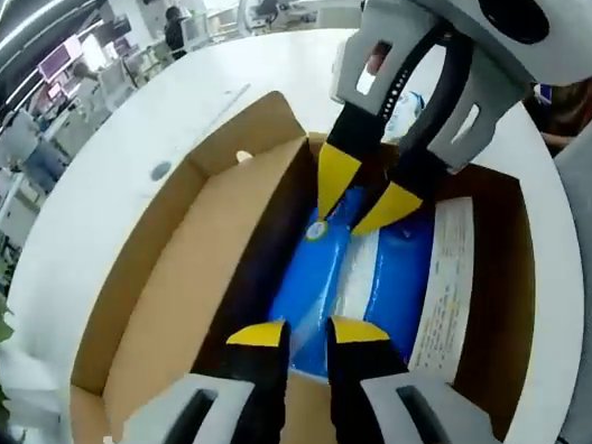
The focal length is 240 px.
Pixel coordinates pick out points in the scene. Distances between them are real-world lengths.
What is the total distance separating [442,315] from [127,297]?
0.258 meters

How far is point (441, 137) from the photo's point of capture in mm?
88

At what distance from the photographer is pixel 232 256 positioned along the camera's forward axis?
117mm

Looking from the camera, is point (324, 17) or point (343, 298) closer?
point (343, 298)

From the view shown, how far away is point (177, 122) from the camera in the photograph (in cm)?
38.9

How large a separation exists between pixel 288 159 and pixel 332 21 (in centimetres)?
252.1

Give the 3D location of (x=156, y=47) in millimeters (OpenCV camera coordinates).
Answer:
(-2066, -2512, 2303)

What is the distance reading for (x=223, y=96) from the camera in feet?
1.319

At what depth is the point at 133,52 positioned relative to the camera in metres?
2.217

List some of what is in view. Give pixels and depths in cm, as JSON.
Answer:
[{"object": "white printed leaflet", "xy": [443, 293], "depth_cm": 10.9}, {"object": "blue soft tissue pack", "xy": [382, 276], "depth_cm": 12.3}, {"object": "white table", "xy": [146, 125], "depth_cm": 43.1}, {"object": "open cardboard shoe box", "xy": [174, 281], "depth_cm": 15.4}]

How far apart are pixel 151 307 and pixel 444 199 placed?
0.237 meters

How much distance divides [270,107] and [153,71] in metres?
4.091

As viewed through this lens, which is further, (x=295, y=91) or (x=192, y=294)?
(x=295, y=91)

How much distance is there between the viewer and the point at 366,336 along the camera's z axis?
8.4 cm

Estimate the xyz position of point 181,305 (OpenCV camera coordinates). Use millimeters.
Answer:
(-70, 51, 126)

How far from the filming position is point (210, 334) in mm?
97

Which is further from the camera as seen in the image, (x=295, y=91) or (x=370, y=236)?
(x=295, y=91)

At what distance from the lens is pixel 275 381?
6.4 cm
